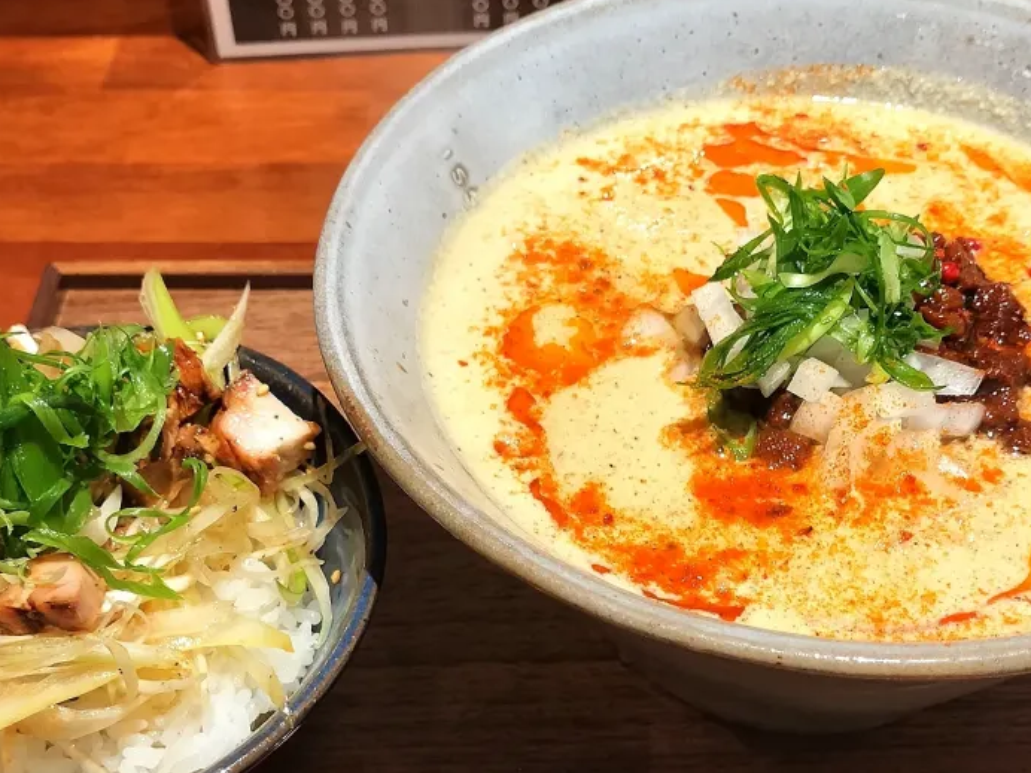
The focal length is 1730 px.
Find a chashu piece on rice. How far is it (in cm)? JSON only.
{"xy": [49, 599], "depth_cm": 33.2}
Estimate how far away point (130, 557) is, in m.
0.352
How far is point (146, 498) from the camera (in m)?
0.369
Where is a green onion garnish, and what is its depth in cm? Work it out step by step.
Position in the image: (827, 283)
Opposite edges: (699, 365), (930, 236)
Size in pixels = √((930 − 699)² + (365 − 236)²) = 265 px
True size ≈ 5.9 cm
Distance = focal length × true size ÷ size in pixels = 1730 × 5.9 ÷ 265 = 38.5 cm
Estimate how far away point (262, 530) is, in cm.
36.9
